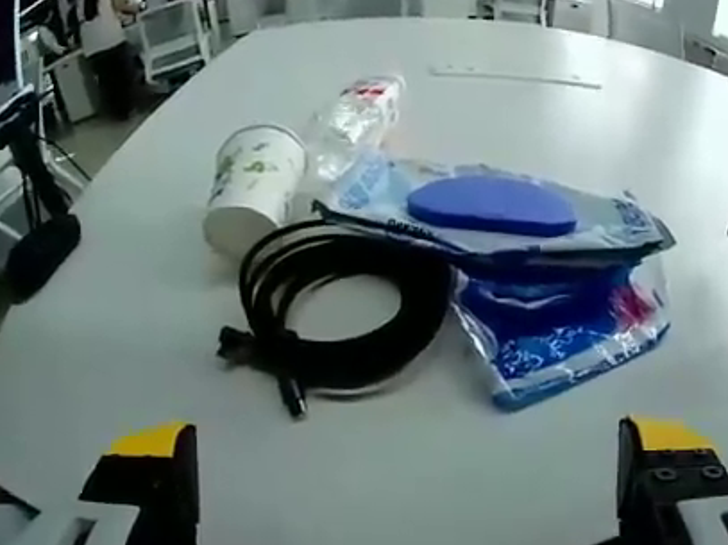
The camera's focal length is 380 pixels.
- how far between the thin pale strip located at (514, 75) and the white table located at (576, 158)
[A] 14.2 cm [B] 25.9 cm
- B
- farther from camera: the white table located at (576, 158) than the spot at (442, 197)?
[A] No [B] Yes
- B
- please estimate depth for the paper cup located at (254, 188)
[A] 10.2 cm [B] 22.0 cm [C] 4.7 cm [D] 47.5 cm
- B
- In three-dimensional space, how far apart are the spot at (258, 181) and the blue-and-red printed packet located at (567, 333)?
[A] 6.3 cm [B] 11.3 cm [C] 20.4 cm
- C
